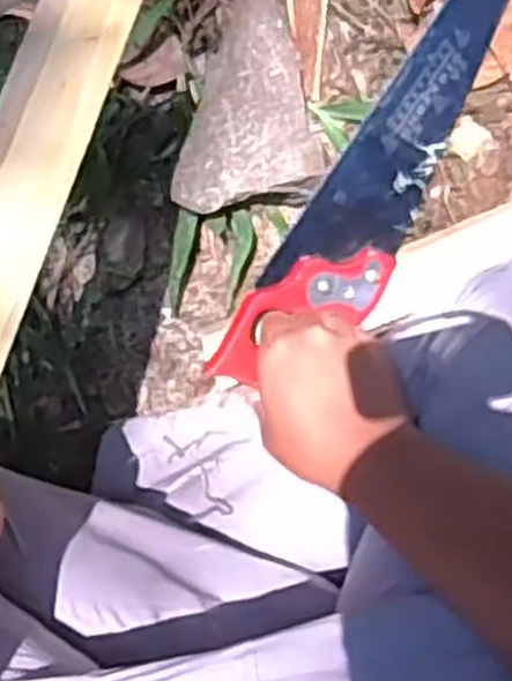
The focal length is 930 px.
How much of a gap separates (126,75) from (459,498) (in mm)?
413

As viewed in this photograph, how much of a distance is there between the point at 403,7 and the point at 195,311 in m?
0.297

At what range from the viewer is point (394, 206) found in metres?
0.708

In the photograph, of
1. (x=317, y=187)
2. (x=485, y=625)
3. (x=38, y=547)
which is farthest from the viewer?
(x=317, y=187)

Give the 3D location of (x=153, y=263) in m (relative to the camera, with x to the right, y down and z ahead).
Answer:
(-0.082, -0.061, 0.732)

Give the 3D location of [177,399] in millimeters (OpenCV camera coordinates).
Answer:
(-64, 47, 765)

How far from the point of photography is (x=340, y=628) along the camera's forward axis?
50.9 centimetres

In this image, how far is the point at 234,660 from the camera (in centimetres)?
50.1

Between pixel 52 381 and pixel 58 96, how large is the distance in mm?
328

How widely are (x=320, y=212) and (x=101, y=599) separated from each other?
30.8cm

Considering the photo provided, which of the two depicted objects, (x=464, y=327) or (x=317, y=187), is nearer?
(x=464, y=327)

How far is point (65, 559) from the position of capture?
58.8 centimetres

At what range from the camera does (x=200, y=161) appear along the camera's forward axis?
669 millimetres

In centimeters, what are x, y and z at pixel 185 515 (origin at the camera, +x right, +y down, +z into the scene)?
(-5.2, 12.6, 69.2)

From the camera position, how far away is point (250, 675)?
497 mm

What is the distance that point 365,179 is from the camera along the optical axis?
2.280 feet

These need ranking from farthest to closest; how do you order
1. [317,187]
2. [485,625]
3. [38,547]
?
[317,187] > [38,547] > [485,625]

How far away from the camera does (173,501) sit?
0.703m

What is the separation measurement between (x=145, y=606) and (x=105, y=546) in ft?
0.145

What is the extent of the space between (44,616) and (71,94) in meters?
0.302

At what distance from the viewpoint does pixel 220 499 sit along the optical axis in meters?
0.681

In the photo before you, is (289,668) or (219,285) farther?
(219,285)

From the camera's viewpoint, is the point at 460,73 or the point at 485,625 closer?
the point at 485,625
